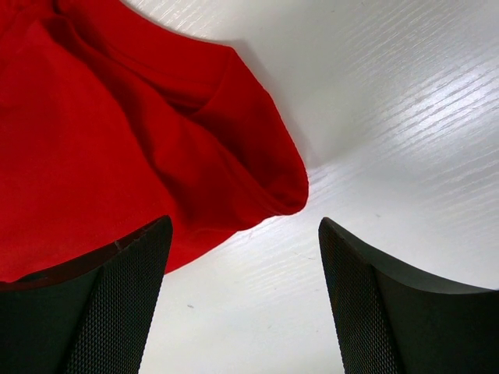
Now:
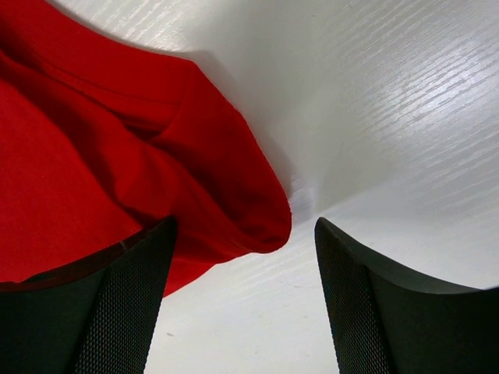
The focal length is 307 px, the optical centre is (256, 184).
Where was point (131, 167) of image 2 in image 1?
[173, 138]
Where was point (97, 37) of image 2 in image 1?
[155, 26]
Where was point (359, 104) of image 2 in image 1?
[369, 86]
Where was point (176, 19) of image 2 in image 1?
[220, 13]
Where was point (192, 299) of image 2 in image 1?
[214, 270]
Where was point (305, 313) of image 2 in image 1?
[316, 286]
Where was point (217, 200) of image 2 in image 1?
[245, 169]
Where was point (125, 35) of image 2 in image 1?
[177, 26]
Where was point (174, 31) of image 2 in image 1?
[217, 23]
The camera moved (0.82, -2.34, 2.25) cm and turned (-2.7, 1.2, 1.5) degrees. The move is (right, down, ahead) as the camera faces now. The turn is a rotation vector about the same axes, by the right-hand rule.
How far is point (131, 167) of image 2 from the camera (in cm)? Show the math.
Match in image 1: (173, 138)
Lens distortion: small
Without the rotation = (173, 138) rotated by (2.7, -1.2, -1.5) degrees = (164, 125)
Shift in y = 125 − 167 = -42 px
Pixels from centre = 125 − 184 = -59 px
Depth = (focal length × move down − pixels from centre × move ahead) ÷ shift = (307 × (-2.34) − (-59) × 2.25) ÷ (-42) = (-718.38 − (-132.75)) ÷ (-42) = -585.63 ÷ (-42) = 13.9 cm
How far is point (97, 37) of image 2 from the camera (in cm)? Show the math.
Match in image 1: (155, 26)
Lens distortion: small
Without the rotation = (155, 26) rotated by (2.7, -1.2, -1.5) degrees = (141, 9)
Shift in x = 141 − 97 = 44 px
Pixels from centre = 141 − 256 = -115 px
Depth = (focal length × move right − pixels from centre × move ahead) ÷ shift = (307 × 0.82 − (-115) × 2.25) ÷ 44 = (251.74 − (-258.75)) ÷ 44 = 510.49 ÷ 44 = 11.6 cm
